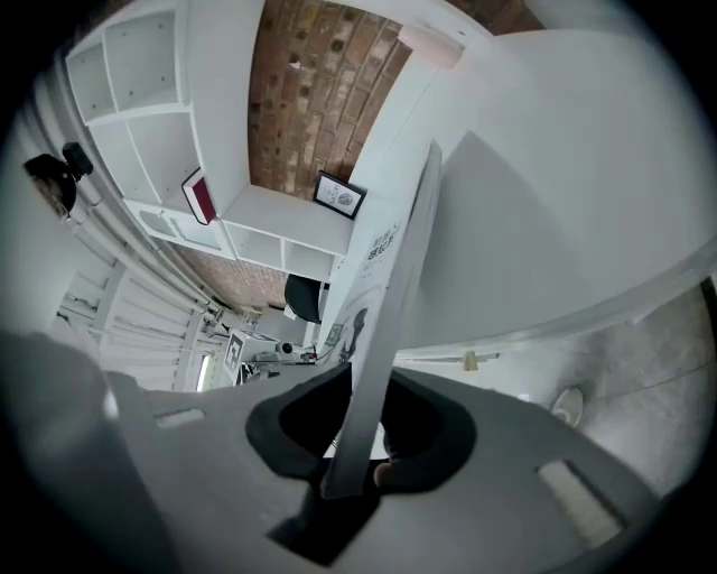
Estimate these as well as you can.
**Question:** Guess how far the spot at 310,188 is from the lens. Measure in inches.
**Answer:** 28.0

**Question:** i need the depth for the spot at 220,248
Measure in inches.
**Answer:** 26.4

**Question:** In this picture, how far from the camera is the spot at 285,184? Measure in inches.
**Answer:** 27.2

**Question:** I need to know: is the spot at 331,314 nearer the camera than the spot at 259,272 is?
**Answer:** yes

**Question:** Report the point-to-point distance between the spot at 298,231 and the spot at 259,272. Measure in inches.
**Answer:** 50.7

